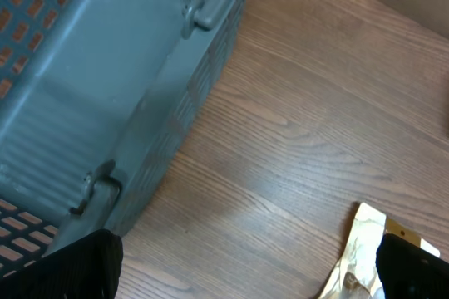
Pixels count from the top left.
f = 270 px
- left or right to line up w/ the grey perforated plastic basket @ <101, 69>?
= left
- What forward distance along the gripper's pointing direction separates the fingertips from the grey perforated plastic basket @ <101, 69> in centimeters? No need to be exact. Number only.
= 34
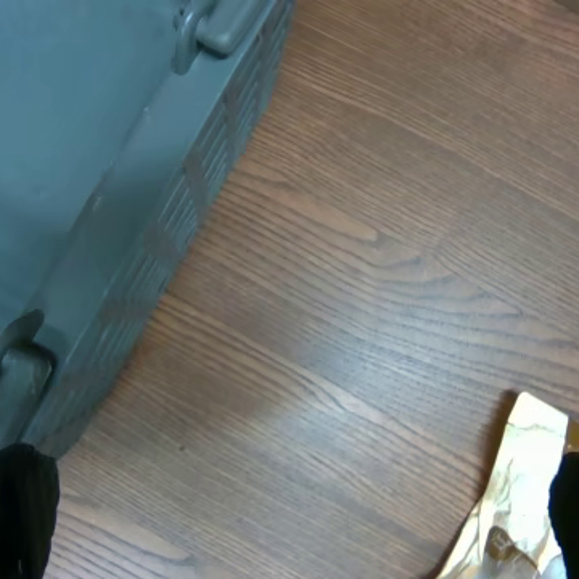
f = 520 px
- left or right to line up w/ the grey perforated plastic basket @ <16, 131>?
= left
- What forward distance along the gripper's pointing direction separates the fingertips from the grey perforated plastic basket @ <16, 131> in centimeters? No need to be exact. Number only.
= 34
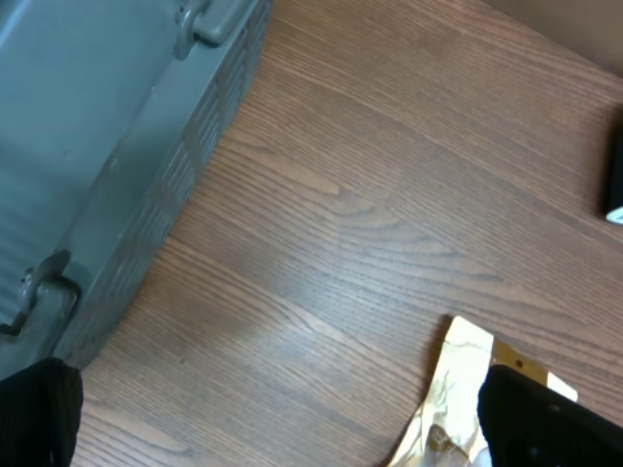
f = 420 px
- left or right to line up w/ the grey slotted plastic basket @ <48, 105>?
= left
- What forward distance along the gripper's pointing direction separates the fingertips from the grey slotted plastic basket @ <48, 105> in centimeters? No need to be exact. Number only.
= 34
